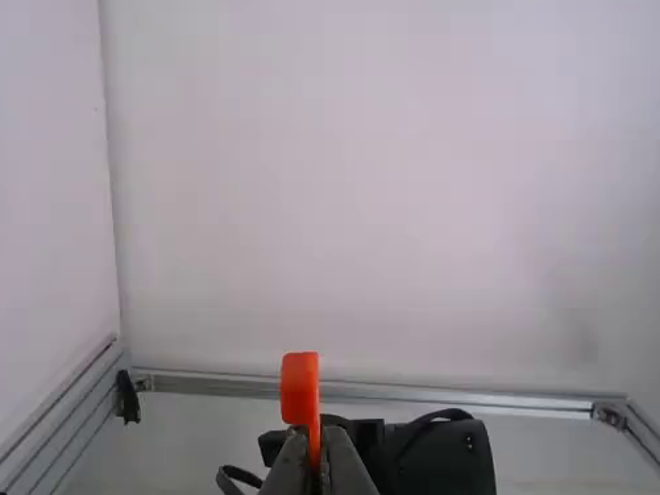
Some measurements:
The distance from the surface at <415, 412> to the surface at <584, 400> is 13.1 inches.
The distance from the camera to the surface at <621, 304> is 38.4 inches.
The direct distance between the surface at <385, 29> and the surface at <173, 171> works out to 17.5 inches.
